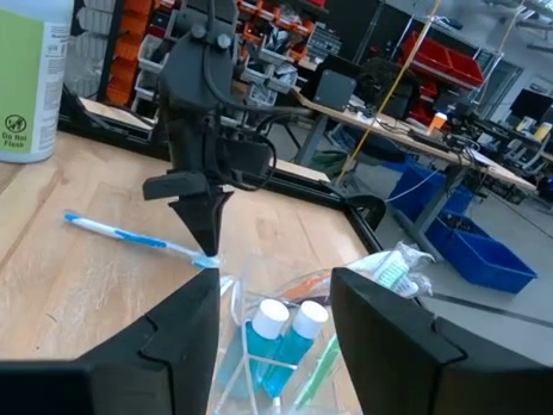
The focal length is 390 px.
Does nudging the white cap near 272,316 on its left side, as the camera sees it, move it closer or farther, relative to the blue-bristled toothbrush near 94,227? farther
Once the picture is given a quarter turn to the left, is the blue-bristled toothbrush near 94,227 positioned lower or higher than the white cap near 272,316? lower
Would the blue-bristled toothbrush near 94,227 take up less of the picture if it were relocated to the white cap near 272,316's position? no
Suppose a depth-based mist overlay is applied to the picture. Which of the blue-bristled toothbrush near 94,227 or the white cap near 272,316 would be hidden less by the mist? the white cap
